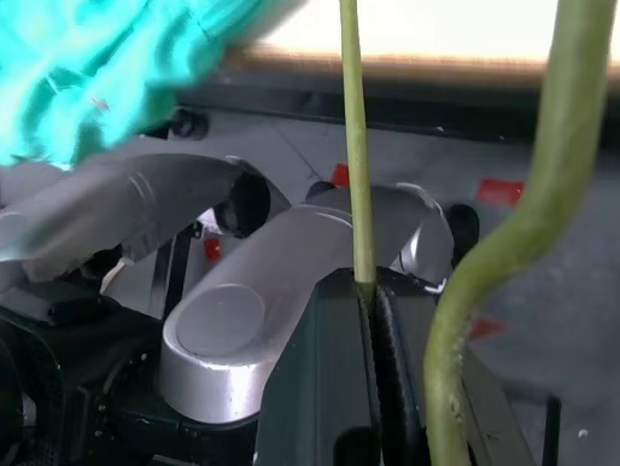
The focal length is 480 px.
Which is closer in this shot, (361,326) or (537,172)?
(537,172)

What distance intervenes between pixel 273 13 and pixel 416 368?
6.58 inches

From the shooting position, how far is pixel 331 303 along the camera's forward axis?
78mm

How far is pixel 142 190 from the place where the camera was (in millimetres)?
463

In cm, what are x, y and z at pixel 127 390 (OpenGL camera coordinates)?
(-10.0, -8.6, -26.1)

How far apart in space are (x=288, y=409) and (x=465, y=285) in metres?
0.028

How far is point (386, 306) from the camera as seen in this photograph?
79 millimetres

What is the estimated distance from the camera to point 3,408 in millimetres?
237

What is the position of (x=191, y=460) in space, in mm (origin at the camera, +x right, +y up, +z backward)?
(-63, -120, -251)

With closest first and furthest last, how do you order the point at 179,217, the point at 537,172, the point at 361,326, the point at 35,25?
1. the point at 537,172
2. the point at 361,326
3. the point at 35,25
4. the point at 179,217

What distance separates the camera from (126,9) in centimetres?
19.2

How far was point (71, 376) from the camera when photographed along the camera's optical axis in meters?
0.245

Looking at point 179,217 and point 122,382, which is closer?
point 122,382

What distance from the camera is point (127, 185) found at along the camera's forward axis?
0.451m

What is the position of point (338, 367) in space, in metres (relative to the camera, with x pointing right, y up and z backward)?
(0.004, -0.018, -0.066)

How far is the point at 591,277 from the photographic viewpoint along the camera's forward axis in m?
0.767

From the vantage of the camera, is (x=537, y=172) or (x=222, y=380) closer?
(x=537, y=172)

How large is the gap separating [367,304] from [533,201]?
3.9cm

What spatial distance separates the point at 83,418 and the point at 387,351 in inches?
9.01

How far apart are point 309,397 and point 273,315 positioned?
8.14 inches

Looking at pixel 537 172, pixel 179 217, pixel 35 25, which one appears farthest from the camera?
pixel 179 217

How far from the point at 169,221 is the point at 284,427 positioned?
17.99 inches

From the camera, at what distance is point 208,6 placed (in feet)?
0.592
